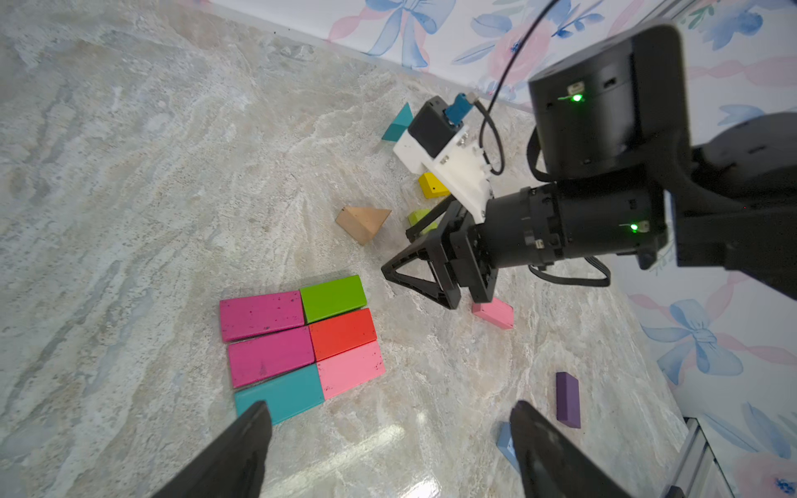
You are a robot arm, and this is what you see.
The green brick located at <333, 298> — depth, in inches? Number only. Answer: 10.1
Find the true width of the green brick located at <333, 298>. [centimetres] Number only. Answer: 2.9
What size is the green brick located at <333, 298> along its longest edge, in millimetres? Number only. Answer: 57
